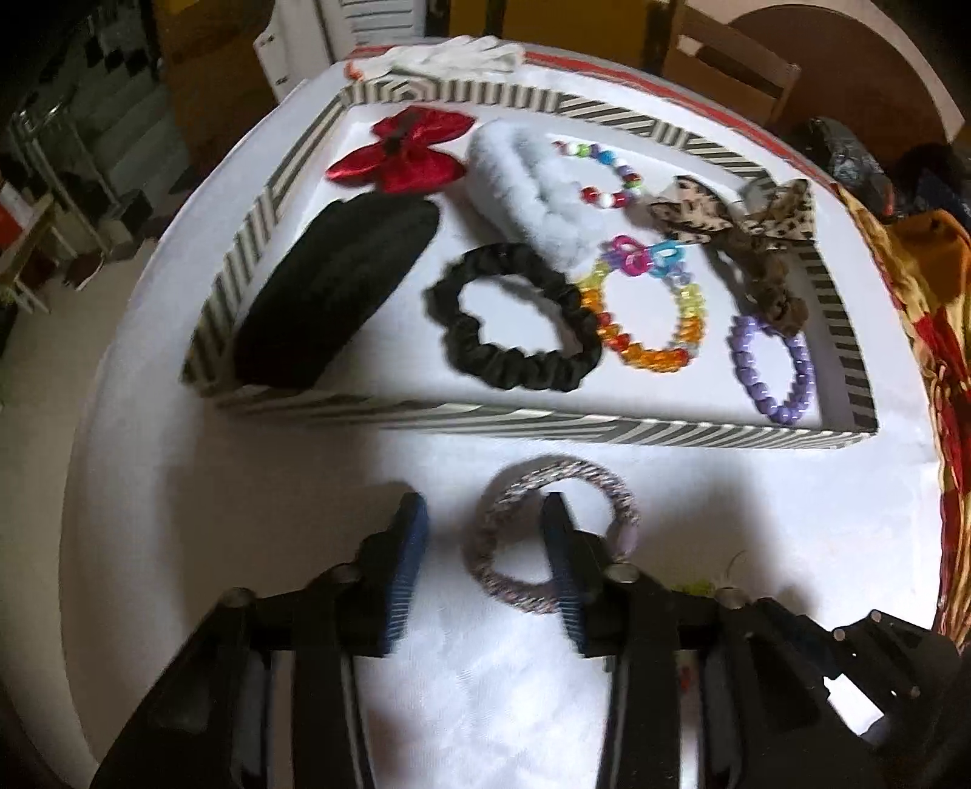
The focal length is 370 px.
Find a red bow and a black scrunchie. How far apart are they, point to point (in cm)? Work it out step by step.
Red bow: at (399, 162), depth ≈ 15.7 cm
Black scrunchie: at (500, 368), depth ≈ 13.7 cm
Difference across the image ≈ 12.1 cm
Depth difference = 15.7 - 13.7 = 2.0 cm
Distance = √(difference across the image² + depth difference²) = √(12.1² + 2.0²) = 12.3 cm
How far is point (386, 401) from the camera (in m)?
0.10
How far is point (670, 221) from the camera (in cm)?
16.9
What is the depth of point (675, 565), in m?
0.13
